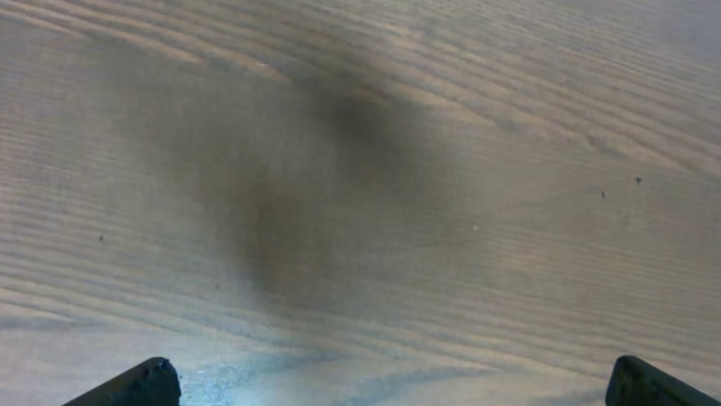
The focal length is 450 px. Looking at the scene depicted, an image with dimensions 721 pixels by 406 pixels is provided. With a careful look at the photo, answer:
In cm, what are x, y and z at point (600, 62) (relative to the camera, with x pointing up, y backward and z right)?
(12.2, -38.4, 20.8)

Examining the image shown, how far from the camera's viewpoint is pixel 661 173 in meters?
0.37

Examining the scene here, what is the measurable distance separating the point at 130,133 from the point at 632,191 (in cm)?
37.7

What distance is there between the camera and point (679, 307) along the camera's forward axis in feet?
1.11

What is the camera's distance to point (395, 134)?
33.5 centimetres

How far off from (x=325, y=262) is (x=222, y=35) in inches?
7.05

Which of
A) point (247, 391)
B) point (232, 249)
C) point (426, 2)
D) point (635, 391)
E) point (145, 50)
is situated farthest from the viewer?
point (426, 2)

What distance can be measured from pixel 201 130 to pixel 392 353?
197mm

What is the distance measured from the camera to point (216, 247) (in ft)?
0.97

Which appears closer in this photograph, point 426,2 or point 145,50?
point 145,50

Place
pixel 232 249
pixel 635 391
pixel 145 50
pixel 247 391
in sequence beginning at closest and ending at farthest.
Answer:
pixel 635 391 → pixel 247 391 → pixel 232 249 → pixel 145 50

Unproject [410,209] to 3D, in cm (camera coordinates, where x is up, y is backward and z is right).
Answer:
(-0.5, -32.2, 3.6)

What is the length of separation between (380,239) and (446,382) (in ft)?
0.35

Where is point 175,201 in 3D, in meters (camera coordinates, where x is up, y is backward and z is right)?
(0.001, -0.298, -0.119)

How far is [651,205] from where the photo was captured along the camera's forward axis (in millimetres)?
356

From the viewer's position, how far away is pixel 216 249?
0.29m

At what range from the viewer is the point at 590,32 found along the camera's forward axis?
1.281 feet

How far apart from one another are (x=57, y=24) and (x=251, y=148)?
0.15 m

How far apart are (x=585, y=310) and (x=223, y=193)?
0.890 feet

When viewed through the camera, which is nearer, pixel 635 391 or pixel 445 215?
pixel 635 391

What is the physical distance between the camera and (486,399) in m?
0.30

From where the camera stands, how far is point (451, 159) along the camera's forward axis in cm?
33.7

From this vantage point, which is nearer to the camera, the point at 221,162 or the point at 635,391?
the point at 635,391
